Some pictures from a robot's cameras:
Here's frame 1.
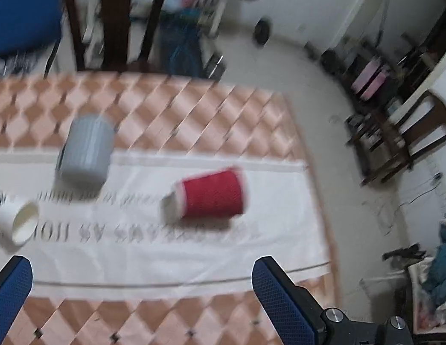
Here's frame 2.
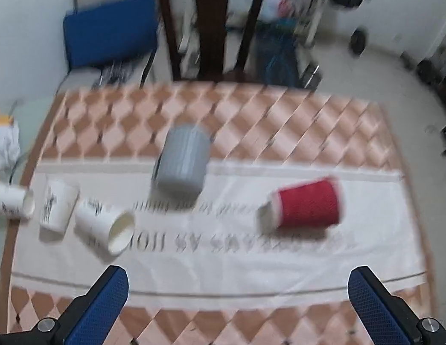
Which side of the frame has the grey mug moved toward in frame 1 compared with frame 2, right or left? Left
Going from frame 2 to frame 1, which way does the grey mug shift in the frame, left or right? Left
